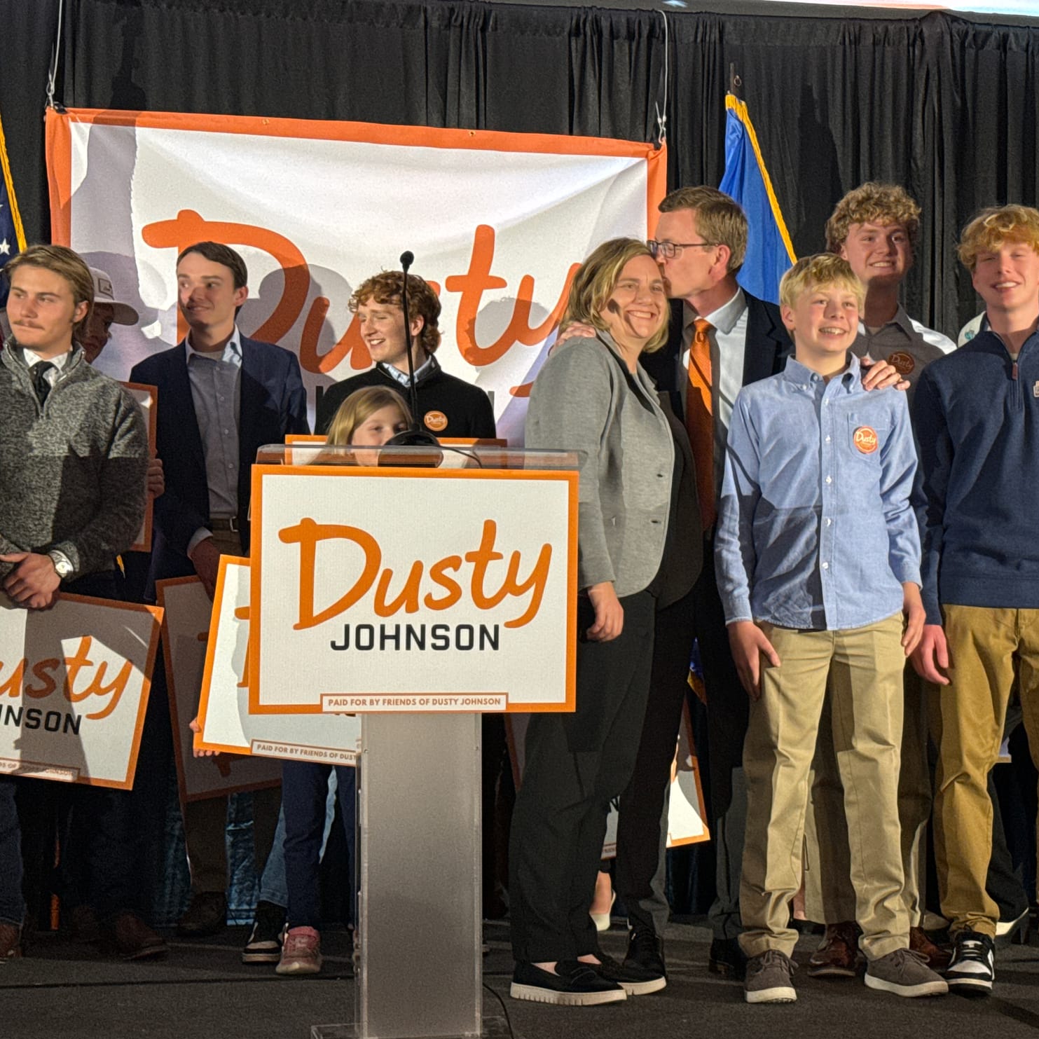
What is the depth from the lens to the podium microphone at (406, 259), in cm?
270.3
